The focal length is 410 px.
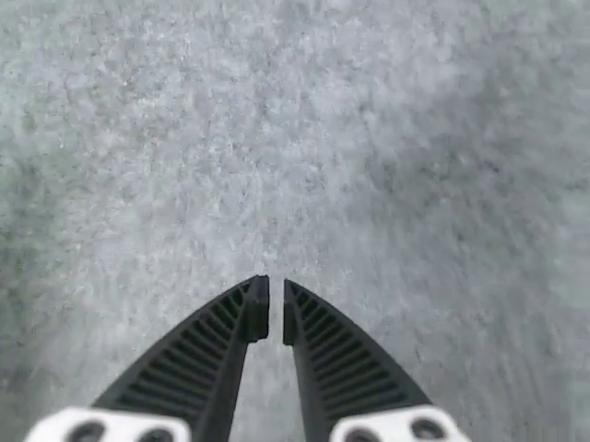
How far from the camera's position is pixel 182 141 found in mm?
229

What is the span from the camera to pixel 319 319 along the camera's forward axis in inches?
4.48

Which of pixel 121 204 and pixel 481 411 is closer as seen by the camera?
pixel 481 411

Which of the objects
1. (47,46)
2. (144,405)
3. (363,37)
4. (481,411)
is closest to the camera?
(144,405)

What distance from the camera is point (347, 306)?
21.2cm

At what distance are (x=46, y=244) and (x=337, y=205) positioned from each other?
0.164m

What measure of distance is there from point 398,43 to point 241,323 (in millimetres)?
174

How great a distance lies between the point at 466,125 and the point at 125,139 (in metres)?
0.183

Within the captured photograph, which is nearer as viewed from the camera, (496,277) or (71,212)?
(496,277)

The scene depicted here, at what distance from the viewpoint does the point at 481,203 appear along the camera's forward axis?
208 mm

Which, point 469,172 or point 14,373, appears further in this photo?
point 14,373

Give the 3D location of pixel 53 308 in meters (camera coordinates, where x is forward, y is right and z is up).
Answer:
(0.230, -0.138, -0.048)

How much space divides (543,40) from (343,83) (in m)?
0.102

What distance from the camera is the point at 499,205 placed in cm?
20.7

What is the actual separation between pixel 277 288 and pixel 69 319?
11.7 cm

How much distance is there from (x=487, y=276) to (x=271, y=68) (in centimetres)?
15.5

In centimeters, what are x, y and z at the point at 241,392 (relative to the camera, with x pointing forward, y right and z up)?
(21.4, -3.2, -8.8)

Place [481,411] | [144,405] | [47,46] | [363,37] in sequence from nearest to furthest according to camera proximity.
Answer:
1. [144,405]
2. [481,411]
3. [363,37]
4. [47,46]

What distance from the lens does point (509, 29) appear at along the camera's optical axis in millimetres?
212

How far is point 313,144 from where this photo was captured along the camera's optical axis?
220mm

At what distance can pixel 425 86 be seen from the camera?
21.5cm

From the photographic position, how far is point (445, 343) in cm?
20.5

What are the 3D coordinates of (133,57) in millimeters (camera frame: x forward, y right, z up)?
(236, -96, 93)
